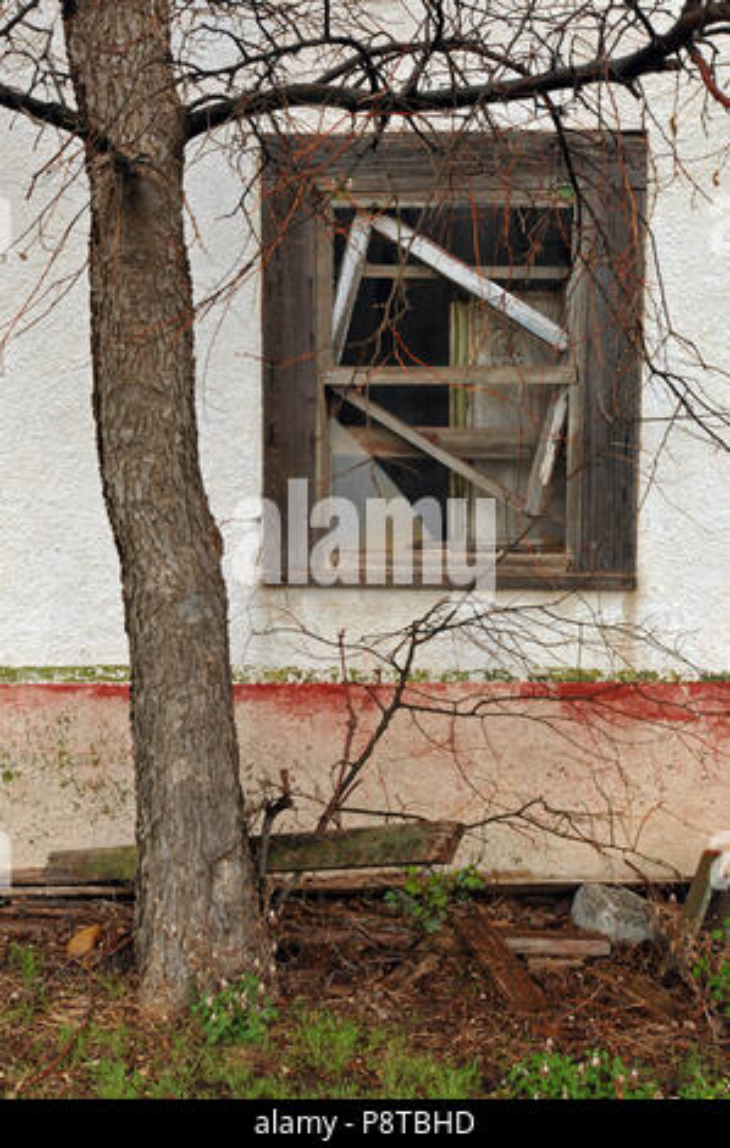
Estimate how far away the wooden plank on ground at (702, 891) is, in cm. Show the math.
Edges: (719, 848), (686, 935)
Actual span ≈ 33.6 cm
Span in pixels = sqrt((719 - 686)^2 + (935 - 848)^2) = 93 px
Focal length ≈ 1170 px
Distance from the camera = focal length * actual span / span in pixels = 1170 * 33.6 / 93 = 422.7 cm
